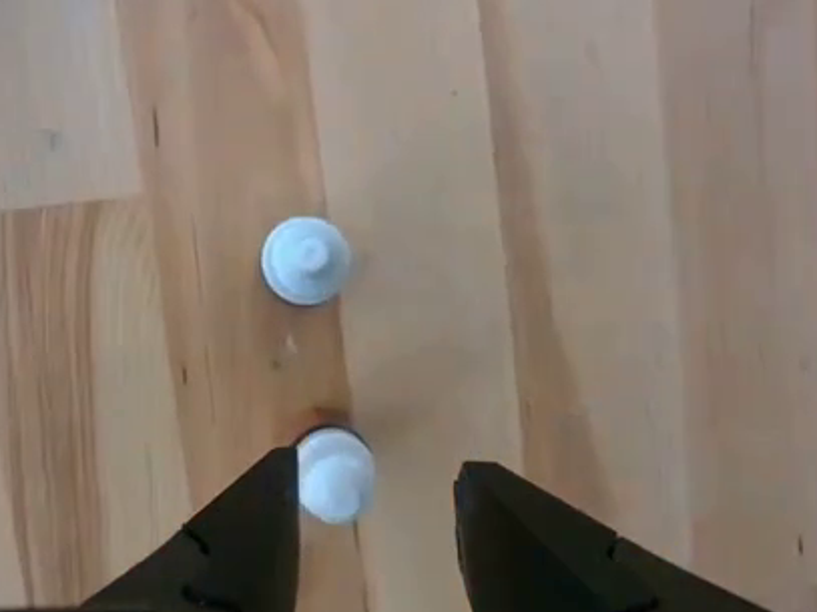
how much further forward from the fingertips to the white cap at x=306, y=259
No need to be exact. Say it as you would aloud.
two centimetres
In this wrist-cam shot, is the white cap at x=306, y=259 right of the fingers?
no
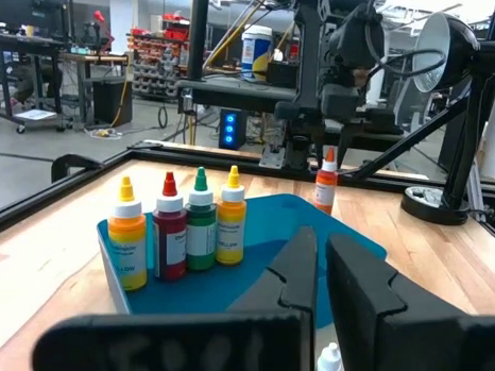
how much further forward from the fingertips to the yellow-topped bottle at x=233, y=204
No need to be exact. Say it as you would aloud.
twenty-eight centimetres
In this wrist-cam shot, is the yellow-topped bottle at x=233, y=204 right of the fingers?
no
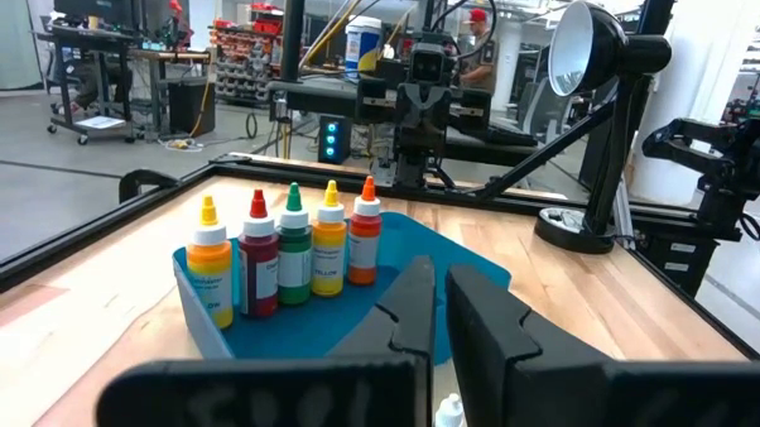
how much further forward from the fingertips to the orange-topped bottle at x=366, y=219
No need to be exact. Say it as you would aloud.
thirty centimetres
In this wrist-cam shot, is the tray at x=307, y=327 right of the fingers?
no
